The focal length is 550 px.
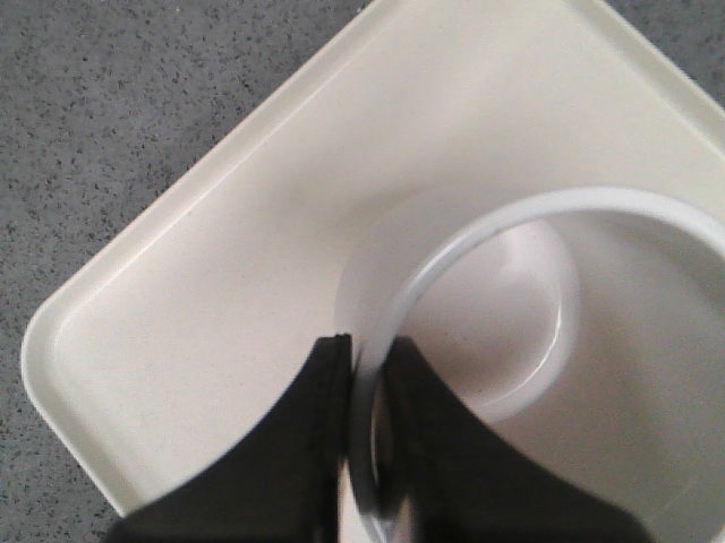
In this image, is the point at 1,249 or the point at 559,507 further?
the point at 1,249

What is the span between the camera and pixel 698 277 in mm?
136

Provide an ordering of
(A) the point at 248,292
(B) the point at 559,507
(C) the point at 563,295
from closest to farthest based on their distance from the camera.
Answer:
(B) the point at 559,507 < (C) the point at 563,295 < (A) the point at 248,292

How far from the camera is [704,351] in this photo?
0.144 metres

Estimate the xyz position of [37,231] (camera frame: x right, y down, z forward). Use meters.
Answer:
(-0.154, -0.007, 0.265)

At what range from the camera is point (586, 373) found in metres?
0.182

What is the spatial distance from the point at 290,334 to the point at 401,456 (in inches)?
6.69

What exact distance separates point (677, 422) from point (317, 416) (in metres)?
0.114

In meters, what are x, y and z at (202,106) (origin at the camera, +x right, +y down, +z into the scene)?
(-0.076, -0.066, 0.264)

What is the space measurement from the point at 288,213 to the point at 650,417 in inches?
6.41

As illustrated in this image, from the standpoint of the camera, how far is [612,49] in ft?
0.813

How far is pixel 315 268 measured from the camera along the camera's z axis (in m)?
0.251

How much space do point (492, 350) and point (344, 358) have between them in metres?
0.103

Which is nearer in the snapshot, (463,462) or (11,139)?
(463,462)

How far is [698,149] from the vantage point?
242 mm

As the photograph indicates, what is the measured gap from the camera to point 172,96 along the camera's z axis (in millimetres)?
266

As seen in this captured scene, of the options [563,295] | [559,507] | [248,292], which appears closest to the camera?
[559,507]

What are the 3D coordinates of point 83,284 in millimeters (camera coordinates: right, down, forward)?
(-127, 17, 253)

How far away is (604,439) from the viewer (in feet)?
0.547

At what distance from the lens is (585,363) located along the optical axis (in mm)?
183

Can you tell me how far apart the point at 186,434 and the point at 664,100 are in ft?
0.844

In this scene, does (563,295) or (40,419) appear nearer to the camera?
(563,295)
